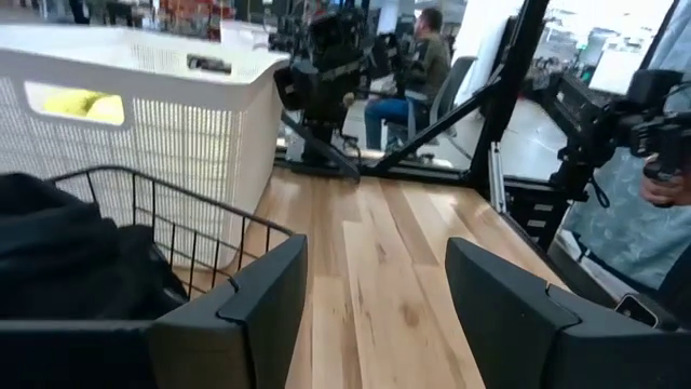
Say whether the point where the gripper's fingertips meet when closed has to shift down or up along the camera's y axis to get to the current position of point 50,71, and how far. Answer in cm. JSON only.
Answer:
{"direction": "up", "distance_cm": 12.4}

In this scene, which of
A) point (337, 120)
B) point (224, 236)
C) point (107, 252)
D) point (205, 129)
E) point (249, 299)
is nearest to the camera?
point (249, 299)

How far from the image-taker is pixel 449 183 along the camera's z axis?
31.05 inches

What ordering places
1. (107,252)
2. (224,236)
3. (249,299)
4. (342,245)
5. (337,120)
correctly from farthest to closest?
(337,120) > (342,245) > (224,236) > (107,252) > (249,299)

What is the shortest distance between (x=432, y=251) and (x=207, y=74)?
50.5 centimetres

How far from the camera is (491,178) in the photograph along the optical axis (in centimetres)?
73.6

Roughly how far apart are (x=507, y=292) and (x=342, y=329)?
31.2 centimetres

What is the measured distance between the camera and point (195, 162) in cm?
33.5

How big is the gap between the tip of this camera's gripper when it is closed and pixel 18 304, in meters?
0.18

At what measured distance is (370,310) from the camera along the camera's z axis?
38.9 centimetres

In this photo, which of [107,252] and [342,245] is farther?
[342,245]

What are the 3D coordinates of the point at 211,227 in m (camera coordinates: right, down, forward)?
(-0.147, 0.032, 0.374)

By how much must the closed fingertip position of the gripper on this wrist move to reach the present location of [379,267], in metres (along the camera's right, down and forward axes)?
(0.031, 0.073, 0.353)

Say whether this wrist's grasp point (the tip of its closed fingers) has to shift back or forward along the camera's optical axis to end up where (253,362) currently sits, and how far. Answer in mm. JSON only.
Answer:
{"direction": "back", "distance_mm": 49}

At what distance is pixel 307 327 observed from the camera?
0.35 meters

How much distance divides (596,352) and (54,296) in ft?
0.80

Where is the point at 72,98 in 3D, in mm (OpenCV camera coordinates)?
(-265, -95, 332)

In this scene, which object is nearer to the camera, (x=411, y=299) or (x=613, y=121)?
(x=411, y=299)

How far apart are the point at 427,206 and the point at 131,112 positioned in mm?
495

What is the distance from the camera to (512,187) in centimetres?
83.5

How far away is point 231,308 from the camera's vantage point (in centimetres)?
6.3

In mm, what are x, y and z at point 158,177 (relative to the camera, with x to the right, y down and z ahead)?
(-186, -19, 340)

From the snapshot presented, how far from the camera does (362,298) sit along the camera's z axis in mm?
405

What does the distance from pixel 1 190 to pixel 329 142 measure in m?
0.53

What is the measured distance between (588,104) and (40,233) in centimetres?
90.4

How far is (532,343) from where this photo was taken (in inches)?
2.59

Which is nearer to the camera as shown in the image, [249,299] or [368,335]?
[249,299]
